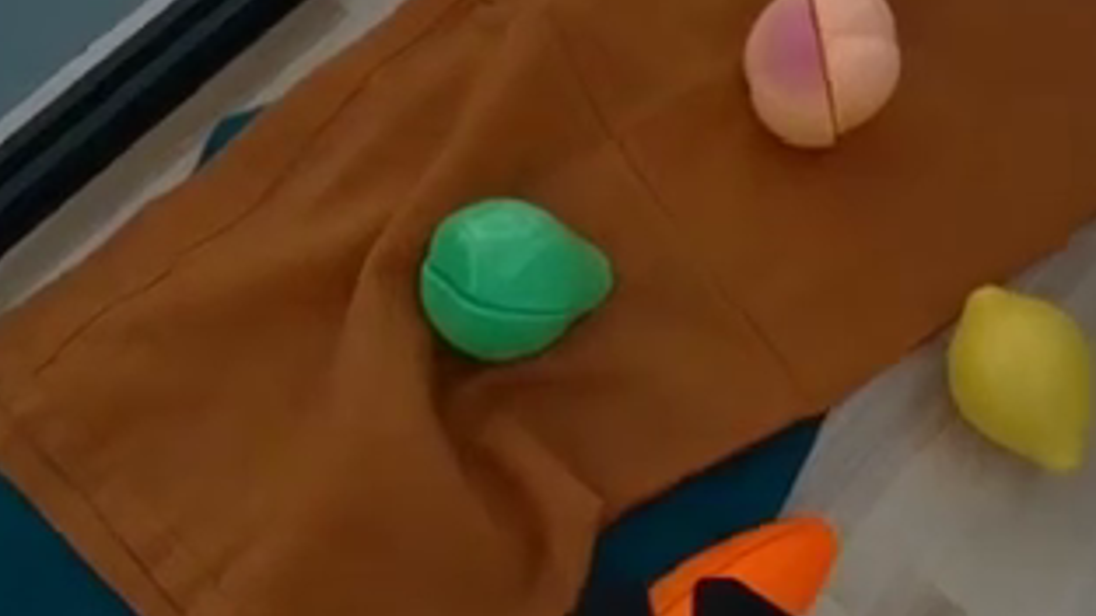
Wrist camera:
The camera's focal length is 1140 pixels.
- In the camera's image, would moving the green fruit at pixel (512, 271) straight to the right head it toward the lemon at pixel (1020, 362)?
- Yes
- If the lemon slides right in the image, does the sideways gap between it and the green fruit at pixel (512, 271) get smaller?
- No
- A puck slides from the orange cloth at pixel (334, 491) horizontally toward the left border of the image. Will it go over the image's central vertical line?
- No
